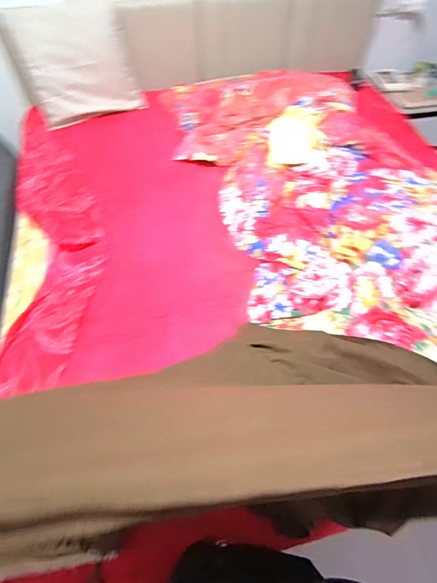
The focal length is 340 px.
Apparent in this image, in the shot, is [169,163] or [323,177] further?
[169,163]

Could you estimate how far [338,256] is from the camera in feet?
3.485

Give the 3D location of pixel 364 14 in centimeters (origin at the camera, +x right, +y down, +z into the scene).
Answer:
(73.0, -137.9, 173.6)

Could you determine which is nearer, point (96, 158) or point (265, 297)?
point (265, 297)

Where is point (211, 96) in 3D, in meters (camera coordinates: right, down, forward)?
(-0.029, -0.852, 1.520)

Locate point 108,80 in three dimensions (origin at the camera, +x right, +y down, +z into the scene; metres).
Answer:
(-0.487, -0.937, 1.554)

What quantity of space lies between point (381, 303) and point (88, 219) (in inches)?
39.21

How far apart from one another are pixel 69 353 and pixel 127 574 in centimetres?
53.6

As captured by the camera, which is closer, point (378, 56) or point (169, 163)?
point (169, 163)

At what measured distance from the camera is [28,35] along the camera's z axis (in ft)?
4.473

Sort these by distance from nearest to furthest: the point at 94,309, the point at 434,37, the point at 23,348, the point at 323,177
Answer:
the point at 23,348
the point at 94,309
the point at 323,177
the point at 434,37

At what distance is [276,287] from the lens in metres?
1.044

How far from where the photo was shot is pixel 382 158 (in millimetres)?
1249

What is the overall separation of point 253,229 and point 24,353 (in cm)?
78.4

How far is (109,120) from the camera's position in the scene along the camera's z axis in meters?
1.603

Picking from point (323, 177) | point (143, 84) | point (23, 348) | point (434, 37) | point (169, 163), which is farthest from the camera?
point (434, 37)

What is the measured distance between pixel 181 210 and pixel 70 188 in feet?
1.433

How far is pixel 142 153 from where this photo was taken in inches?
58.39

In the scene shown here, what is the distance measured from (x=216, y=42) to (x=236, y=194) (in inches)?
35.28

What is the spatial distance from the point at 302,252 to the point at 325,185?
318mm

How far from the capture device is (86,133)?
1559mm

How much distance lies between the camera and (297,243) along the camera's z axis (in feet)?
3.613

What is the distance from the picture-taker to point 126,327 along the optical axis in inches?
40.02
